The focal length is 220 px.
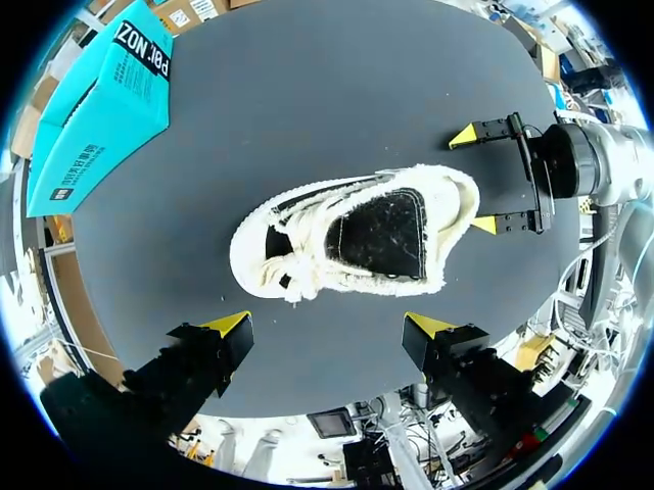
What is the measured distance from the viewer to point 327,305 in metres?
0.242

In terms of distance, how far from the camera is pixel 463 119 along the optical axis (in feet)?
0.725

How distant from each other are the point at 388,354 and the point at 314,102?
0.333m

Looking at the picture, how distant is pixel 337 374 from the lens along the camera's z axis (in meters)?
0.258

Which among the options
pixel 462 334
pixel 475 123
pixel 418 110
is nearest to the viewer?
pixel 462 334

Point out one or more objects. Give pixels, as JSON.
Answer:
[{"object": "bunched laces", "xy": [290, 276]}]

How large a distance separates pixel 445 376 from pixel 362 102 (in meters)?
0.262

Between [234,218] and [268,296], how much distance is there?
0.097 m

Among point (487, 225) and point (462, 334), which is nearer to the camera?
point (462, 334)

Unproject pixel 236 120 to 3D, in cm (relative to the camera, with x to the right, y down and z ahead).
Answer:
(-10.9, -14.0, 21.0)

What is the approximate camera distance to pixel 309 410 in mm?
267

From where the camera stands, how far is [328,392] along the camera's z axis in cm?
26.2

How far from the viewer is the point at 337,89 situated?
8.32 inches

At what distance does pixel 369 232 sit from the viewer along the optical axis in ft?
0.458

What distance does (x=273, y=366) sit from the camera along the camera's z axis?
9.89 inches

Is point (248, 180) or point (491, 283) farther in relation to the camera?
point (491, 283)

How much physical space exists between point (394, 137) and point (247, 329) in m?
0.237

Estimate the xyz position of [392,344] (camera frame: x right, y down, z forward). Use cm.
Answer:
(8.5, 13.9, 25.5)
